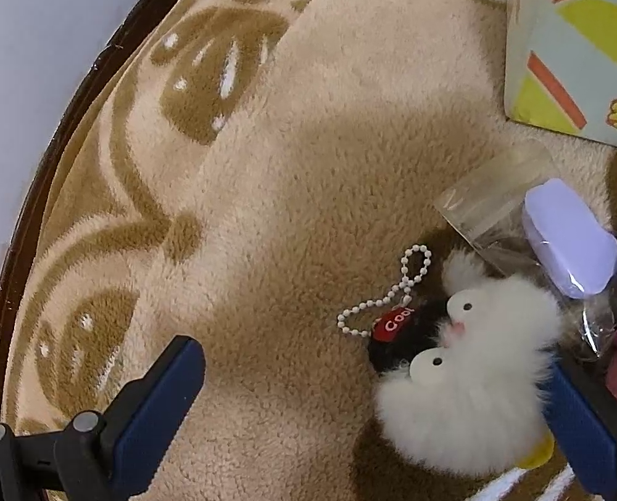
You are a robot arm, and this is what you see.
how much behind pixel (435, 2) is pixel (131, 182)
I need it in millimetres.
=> 46 millimetres
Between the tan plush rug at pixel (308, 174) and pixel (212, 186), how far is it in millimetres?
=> 48 millimetres
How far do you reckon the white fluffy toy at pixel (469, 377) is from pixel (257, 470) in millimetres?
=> 105 millimetres
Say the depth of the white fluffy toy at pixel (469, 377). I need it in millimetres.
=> 81 millimetres
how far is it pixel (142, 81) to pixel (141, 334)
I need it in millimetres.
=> 162 millimetres
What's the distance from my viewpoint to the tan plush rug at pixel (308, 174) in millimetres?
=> 154 millimetres
